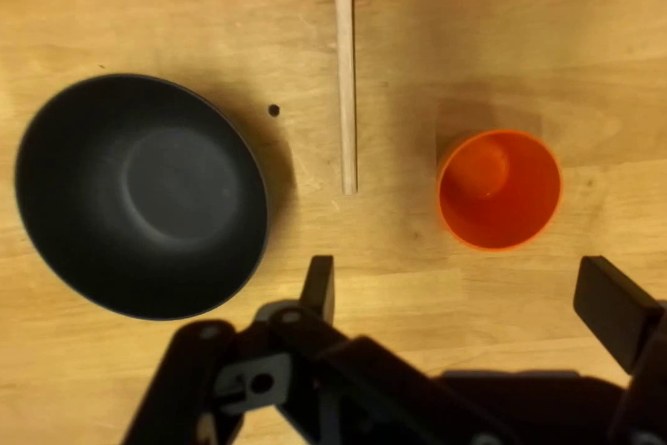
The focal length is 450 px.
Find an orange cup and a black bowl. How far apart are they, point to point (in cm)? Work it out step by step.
Orange cup: at (501, 191), depth ≈ 34.6 cm
Black bowl: at (142, 198), depth ≈ 36.7 cm
Difference across the image ≈ 28.5 cm
Depth difference = 36.7 − 34.6 = 2.1 cm
Straight-line distance = √(difference across the image² + depth difference²) = √(28.5² + 2.1²) = 28.6 cm
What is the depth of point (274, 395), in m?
0.115
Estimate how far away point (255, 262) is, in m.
0.325
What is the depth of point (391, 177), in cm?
35.7
